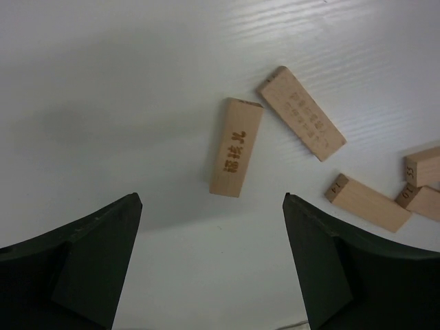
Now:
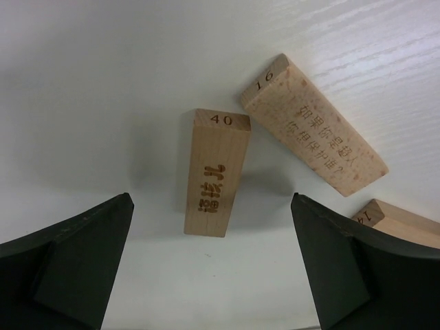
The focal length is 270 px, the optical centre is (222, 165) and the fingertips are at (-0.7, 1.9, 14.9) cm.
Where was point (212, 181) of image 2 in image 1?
[236, 145]
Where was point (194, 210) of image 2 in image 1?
[220, 170]
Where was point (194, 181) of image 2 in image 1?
[224, 145]
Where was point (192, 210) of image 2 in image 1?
[218, 170]
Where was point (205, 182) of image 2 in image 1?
[231, 145]
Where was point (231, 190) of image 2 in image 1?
[248, 152]
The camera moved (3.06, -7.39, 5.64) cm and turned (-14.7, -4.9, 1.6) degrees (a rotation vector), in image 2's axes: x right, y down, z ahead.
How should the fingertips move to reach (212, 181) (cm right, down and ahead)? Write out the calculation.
Same point in image 1: (236, 145)
Lens distortion: small
Without the rotation = (236, 145) rotated by (14.7, 4.9, -1.6) degrees = (259, 71)
Disparity in y = 71 - 181 = -110 px
Pixels from centre = 71 - 165 = -94 px
Depth = (focal length * move down - pixels from centre * move ahead) / disparity = (270 * (-7.39) - (-94) * 5.64) / (-110) = (-1995.3 - (-530.16)) / (-110) = -1465.14 / (-110) = 13.3 cm
Right of the camera = (x - centre x) * depth / focal length = (212 - 222) * 13.3 / 270 = -0.5 cm
Down from the camera = (y - centre y) * depth / focal length = (181 - 165) * 13.3 / 270 = 0.8 cm
Offset = (right, down, depth) - fingertips = (-0.5, 0.8, 13.3) - (-0.7, 1.9, 14.9) = (0.2, -1.1, -1.6) cm
If I closed now, would that point be between the fingertips? no
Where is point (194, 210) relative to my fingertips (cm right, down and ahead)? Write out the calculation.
Same point in image 1: (220, 170)
Lens distortion: small
Without the rotation = (220, 170) rotated by (14.7, 4.9, -1.6) degrees = (243, 99)
Disparity in y = 99 - 210 = -111 px
Pixels from centre = 99 - 165 = -66 px
Depth = (focal length * move down - pixels from centre * move ahead) / disparity = (270 * (-7.39) - (-66) * 5.64) / (-111) = (-1995.3 - (-372.24)) / (-111) = -1623.06 / (-111) = 14.6 cm
Right of the camera = (x - centre x) * depth / focal length = (194 - 222) * 14.6 / 270 = -1.5 cm
Down from the camera = (y - centre y) * depth / focal length = (210 - 165) * 14.6 / 270 = 2.4 cm
Offset = (right, down, depth) - fingertips = (-1.5, 2.4, 14.6) - (-0.7, 1.9, 14.9) = (-0.8, 0.5, -0.3) cm
If I closed now, would that point be between the fingertips? yes
